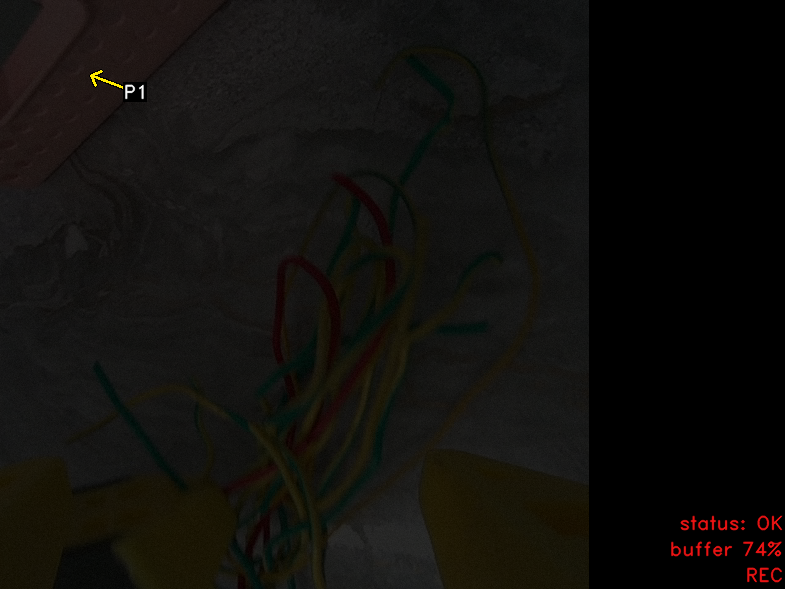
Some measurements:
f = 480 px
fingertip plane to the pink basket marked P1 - 15 cm.
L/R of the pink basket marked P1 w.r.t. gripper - Left.
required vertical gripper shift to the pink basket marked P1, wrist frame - Up by 7 cm.
